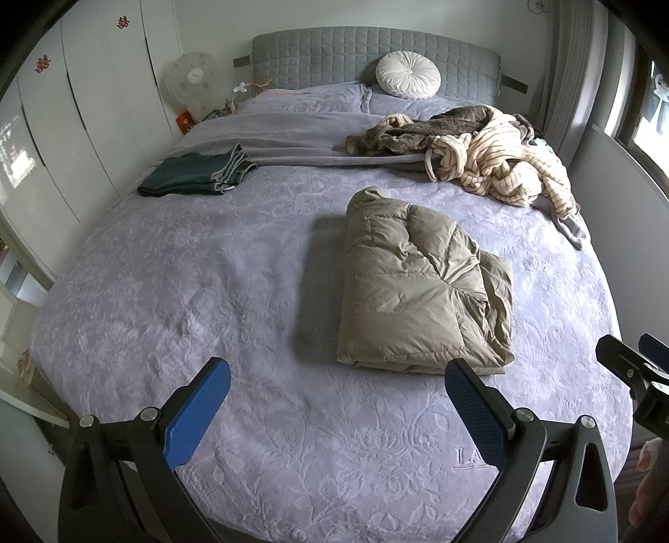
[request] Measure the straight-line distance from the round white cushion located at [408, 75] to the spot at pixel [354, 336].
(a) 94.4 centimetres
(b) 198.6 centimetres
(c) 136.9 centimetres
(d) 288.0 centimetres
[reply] (c) 136.9 centimetres
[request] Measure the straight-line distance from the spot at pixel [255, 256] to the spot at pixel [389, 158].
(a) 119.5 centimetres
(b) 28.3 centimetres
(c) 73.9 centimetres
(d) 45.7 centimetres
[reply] (d) 45.7 centimetres
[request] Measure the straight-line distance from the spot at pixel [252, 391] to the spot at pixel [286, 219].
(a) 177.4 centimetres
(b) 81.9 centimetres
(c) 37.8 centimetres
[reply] (c) 37.8 centimetres
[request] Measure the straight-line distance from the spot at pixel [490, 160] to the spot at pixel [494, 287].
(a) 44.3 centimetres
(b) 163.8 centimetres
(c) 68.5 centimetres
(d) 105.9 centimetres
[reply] (a) 44.3 centimetres
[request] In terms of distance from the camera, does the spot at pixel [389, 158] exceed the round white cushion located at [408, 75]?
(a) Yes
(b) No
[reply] (b) No
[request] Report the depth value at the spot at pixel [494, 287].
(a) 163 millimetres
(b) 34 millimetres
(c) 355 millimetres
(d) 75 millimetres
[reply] (c) 355 millimetres
